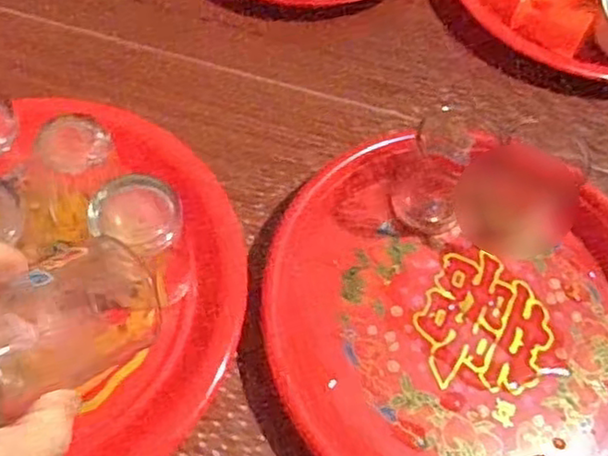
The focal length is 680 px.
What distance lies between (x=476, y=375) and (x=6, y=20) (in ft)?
1.382

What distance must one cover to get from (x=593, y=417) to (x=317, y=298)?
18.1cm

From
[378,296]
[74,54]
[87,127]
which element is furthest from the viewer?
[74,54]

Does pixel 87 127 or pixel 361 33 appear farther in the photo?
pixel 361 33

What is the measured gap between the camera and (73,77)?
507 millimetres

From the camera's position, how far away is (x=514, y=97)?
0.526m

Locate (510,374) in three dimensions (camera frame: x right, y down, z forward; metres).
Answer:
(0.127, 0.088, 0.431)

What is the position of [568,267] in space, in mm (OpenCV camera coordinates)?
(181, 25, 468)

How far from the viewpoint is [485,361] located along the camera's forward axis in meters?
0.432

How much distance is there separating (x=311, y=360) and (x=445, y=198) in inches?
5.96

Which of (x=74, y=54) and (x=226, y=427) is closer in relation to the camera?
(x=226, y=427)

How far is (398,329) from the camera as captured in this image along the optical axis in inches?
17.17

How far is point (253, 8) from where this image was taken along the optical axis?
55.7 cm

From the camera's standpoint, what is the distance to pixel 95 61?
20.14 inches

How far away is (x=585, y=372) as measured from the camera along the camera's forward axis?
43.7 cm

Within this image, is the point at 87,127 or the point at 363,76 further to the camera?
the point at 363,76

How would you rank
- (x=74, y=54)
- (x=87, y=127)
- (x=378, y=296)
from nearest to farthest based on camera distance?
(x=87, y=127) → (x=378, y=296) → (x=74, y=54)

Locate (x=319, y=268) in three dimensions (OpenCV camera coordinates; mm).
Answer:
(10, 24, 441)

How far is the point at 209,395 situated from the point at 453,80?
297 millimetres

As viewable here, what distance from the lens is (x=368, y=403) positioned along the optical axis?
409 millimetres

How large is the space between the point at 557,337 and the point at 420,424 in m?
0.109

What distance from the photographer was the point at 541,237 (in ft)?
1.581

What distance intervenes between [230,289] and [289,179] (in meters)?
0.100
